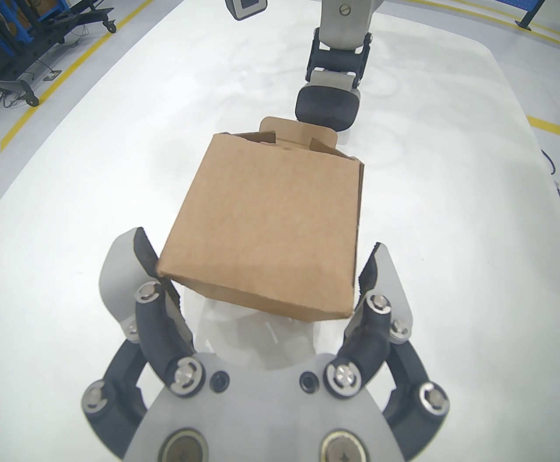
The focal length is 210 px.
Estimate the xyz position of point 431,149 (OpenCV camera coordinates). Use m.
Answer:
(0.180, -0.093, 0.221)

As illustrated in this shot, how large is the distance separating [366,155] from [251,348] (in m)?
0.21

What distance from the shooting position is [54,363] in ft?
0.44

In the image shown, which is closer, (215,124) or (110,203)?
(110,203)

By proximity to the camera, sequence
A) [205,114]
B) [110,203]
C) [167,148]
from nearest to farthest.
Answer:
[110,203]
[167,148]
[205,114]

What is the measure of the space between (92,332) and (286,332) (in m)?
0.14

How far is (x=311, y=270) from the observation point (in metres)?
0.08

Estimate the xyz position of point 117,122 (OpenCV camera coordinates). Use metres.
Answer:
(-0.174, -0.130, 0.233)

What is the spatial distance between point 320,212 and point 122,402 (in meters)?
0.10

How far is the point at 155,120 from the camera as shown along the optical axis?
0.766 ft

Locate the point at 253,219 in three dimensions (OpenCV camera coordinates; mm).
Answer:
(-6, -6, 89)

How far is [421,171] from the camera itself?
0.685ft

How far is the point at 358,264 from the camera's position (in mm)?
169

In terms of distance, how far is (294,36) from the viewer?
309mm

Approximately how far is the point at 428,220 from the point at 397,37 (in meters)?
0.35

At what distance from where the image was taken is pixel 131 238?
0.10 meters

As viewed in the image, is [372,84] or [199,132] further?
[372,84]

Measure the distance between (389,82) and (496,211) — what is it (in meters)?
0.21

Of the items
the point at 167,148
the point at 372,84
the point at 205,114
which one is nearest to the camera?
the point at 167,148

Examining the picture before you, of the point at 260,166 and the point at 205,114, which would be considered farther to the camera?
the point at 205,114

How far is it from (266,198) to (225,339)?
0.11 m

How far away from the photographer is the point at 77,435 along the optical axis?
11.8cm

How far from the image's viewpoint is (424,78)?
0.905 feet
